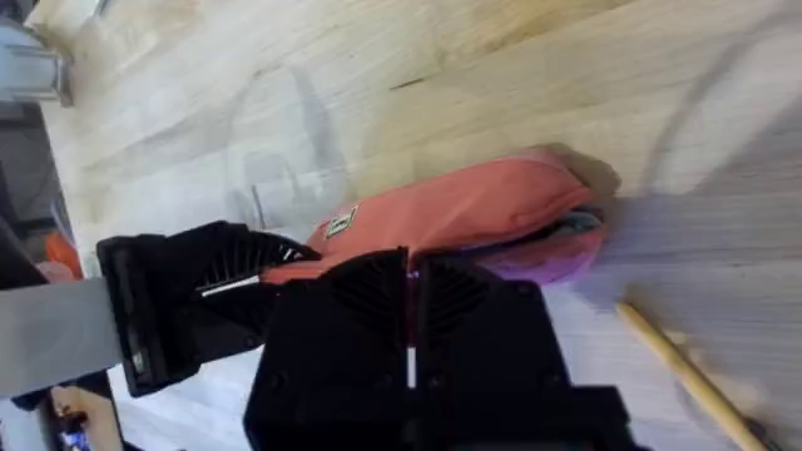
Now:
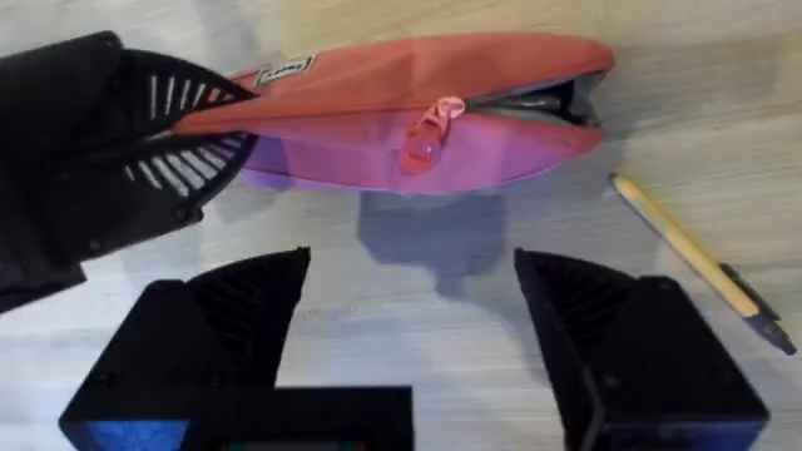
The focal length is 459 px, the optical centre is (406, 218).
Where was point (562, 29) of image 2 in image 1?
[562, 149]
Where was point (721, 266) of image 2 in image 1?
[747, 423]
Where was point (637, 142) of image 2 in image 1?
[646, 269]
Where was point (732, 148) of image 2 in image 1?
[756, 290]
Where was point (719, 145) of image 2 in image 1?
[739, 285]
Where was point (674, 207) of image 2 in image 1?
[687, 343]
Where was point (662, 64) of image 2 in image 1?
[667, 190]
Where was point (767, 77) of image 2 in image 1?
[799, 213]
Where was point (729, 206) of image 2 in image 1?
[755, 354]
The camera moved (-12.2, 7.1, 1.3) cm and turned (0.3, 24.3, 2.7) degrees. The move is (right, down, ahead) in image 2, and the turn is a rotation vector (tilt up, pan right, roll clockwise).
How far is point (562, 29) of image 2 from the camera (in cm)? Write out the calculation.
Same point in image 1: (562, 149)
Lens distortion: small
Without the rotation = (562, 149) rotated by (-0.3, -24.3, -2.7) degrees = (358, 152)
Shift in x = 358 - 562 = -204 px
Pixels from centre = 358 - 406 = -48 px
Depth = (focal length × move right - pixels from centre × move ahead) / shift = (459 × (-12.2) - (-48) × 1.3) / (-204) = (-5599.8 - (-62.4)) / (-204) = -5537.4 / (-204) = 27.1 cm
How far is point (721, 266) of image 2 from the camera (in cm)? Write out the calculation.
Same point in image 1: (747, 423)
Lens distortion: small
Without the rotation = (747, 423) rotated by (-0.3, -24.3, -2.7) degrees = (514, 379)
Shift in x = 514 - 721 = -207 px
Pixels from centre = 514 - 406 = 108 px
Depth = (focal length × move right - pixels from centre × move ahead) / shift = (459 × (-12.2) - 108 × 1.3) / (-207) = (-5599.8 - 140.4) / (-207) = -5740.2 / (-207) = 27.7 cm
